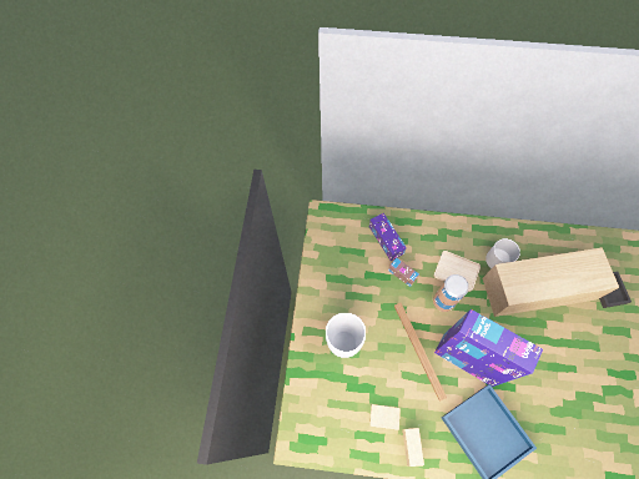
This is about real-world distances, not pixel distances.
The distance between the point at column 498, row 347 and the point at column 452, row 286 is 188 mm.
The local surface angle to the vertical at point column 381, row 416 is 90°.
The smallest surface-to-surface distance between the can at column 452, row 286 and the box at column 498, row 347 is 54 mm.
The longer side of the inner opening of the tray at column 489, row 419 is 143 mm.
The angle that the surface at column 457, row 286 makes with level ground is 0°.
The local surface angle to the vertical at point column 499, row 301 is 0°.
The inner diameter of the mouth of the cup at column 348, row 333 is 80 mm.
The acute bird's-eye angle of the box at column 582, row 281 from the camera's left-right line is 9°.
